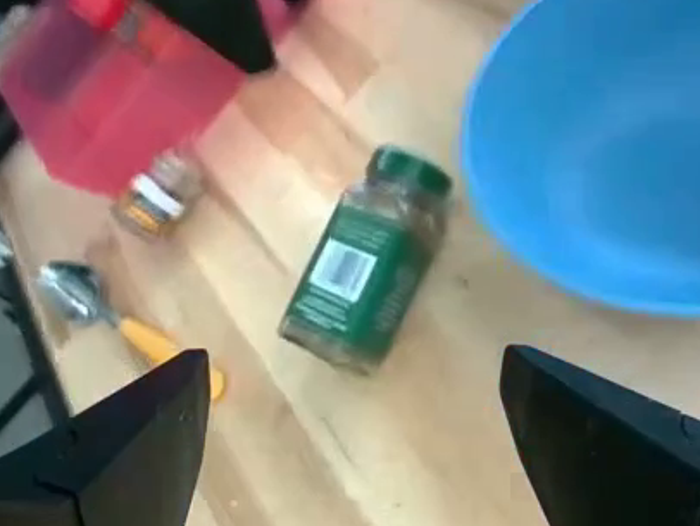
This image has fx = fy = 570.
If the spice jar near <380, 242> and the yellow handle near <147, 338> were packed in a box in reverse order from how the photo shows them, which side would the spice jar near <380, 242> be on, left or right?
A) right
B) left
B
If a waterline drawn on the image rose steadily from its bottom edge, which of the yellow handle near <147, 338> or the spice jar near <380, 242> would it reach last?
A) the spice jar
B) the yellow handle
A
Do you agree or disagree: the gripper isn't to the right of the yellow handle near <147, 338> in the wrist camera image.
A) agree
B) disagree
B
